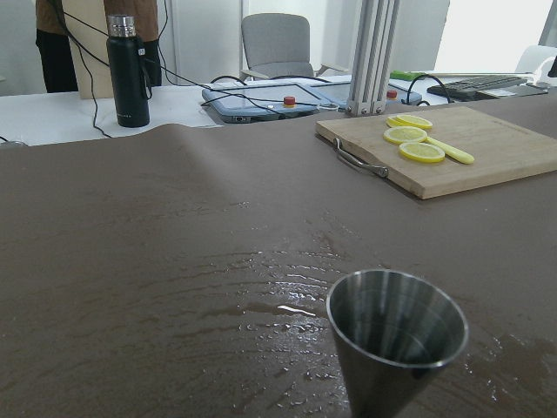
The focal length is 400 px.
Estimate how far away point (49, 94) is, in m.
1.10
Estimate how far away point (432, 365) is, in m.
0.12
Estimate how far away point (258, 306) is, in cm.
30.2
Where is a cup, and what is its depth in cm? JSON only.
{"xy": [399, 330], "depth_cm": 16.1}
